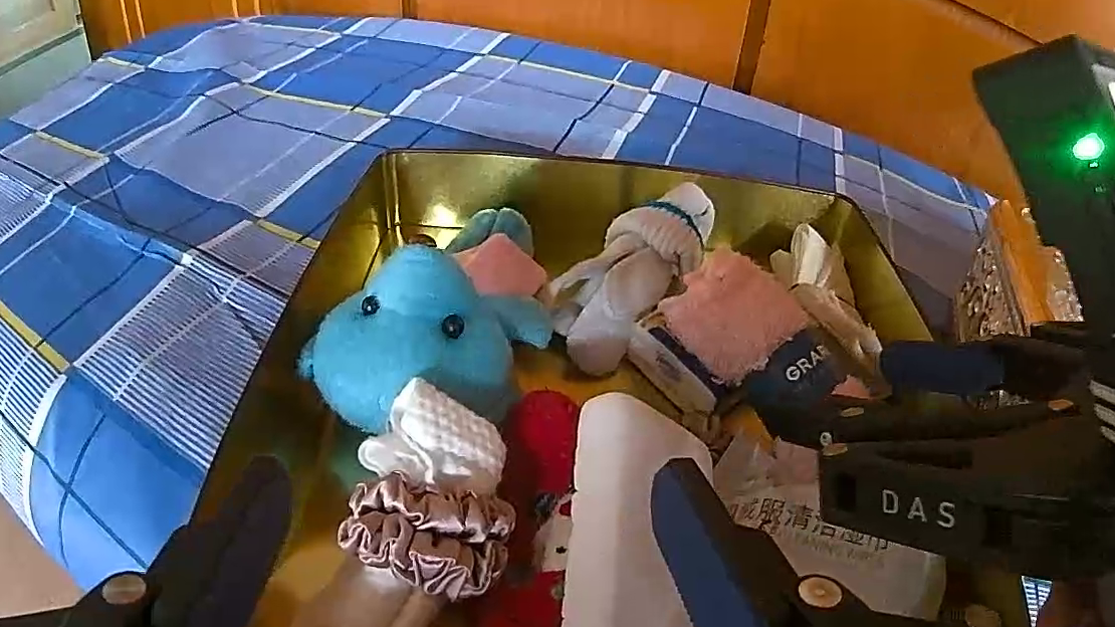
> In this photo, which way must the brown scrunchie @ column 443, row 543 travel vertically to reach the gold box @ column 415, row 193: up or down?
up
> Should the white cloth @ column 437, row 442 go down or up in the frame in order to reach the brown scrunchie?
down
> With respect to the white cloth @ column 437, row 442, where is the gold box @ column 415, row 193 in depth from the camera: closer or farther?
farther
